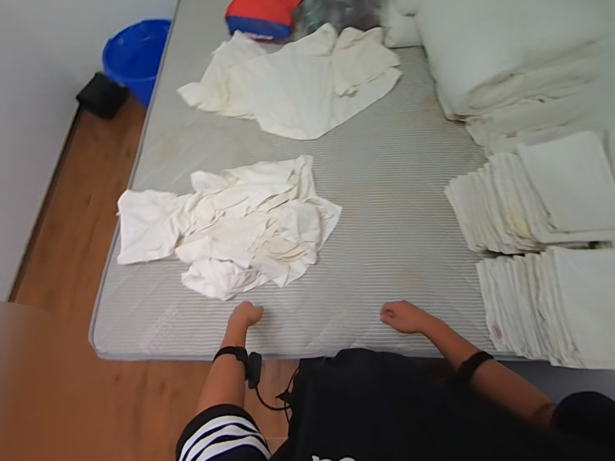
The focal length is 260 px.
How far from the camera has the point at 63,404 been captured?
1197mm

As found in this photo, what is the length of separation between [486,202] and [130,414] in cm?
179.3

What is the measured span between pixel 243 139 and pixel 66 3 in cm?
169.5

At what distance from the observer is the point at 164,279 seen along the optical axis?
0.894 meters

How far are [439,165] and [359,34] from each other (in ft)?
2.384

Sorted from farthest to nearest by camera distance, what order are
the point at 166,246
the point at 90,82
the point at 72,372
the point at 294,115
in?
1. the point at 90,82
2. the point at 72,372
3. the point at 294,115
4. the point at 166,246

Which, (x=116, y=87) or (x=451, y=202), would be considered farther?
(x=116, y=87)

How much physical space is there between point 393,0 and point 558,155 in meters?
0.917

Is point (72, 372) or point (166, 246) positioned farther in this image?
point (72, 372)

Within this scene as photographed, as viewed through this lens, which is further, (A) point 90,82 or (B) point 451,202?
(A) point 90,82

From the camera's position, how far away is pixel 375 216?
1.023 metres

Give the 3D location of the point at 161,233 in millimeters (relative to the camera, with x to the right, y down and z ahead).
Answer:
(-483, 11, 876)

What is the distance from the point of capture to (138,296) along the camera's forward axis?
2.890 ft

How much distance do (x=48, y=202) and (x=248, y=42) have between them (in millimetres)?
1541

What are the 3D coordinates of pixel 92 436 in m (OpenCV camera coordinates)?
(-0.989, 0.947, 1.212)

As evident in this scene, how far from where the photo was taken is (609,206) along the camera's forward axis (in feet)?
2.020

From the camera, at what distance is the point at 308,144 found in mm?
1106

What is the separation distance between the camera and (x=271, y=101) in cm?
114.1

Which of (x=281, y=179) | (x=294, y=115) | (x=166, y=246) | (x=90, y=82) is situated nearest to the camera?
(x=166, y=246)

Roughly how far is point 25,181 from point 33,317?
0.817m

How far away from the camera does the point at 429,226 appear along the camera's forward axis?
995mm

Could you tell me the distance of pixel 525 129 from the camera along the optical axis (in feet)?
3.289

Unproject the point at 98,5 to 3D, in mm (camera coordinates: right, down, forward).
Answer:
(-1384, -1488, 1749)
